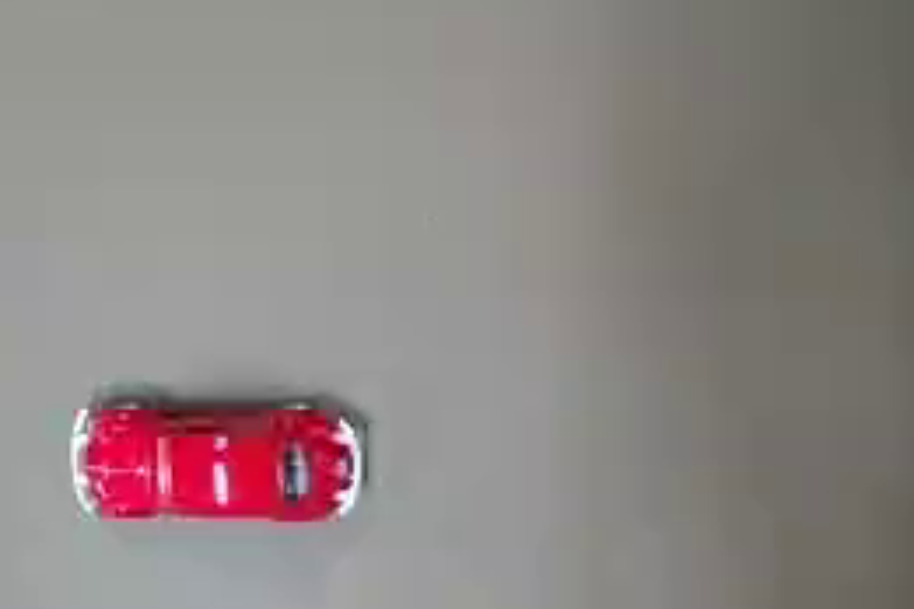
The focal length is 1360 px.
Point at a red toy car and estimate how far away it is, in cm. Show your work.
Location: (155, 460)
Opposite edges: (74, 458), (361, 465)
Span in the image = sqrt((361 - 74)**2 + (465 - 458)**2) = 287 px
Real span ~ 11.6 cm
Distance = focal length * real span / span in the image = 1360 * 11.6 / 287 = 55.0 cm
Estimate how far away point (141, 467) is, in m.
0.544
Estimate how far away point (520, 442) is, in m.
0.562
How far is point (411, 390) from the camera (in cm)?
55.8
